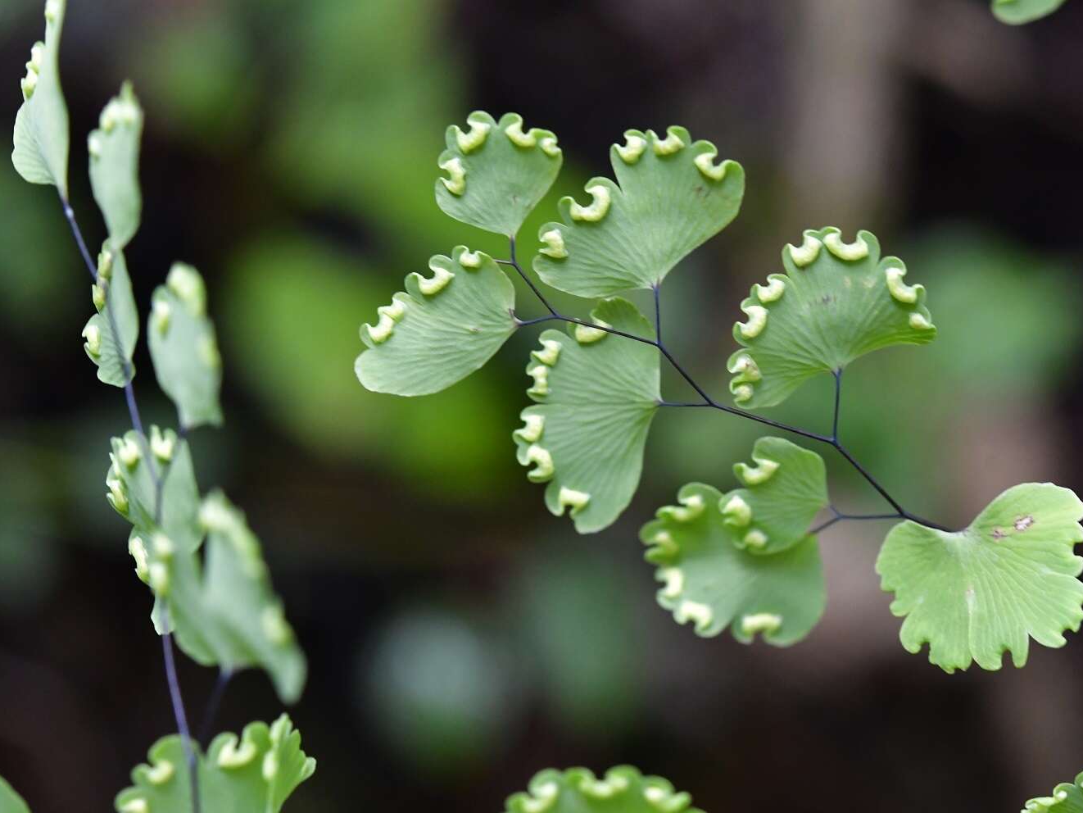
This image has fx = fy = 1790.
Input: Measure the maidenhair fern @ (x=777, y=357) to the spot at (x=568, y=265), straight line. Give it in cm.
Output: 1.8
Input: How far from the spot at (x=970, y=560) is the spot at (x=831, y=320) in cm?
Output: 2.2
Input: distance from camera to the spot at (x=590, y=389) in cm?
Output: 14.3
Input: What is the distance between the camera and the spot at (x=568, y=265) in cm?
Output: 13.8
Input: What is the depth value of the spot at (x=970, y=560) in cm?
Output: 14.0
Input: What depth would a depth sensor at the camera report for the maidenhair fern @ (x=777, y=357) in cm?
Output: 13.9
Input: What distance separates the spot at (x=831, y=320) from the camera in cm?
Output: 13.8
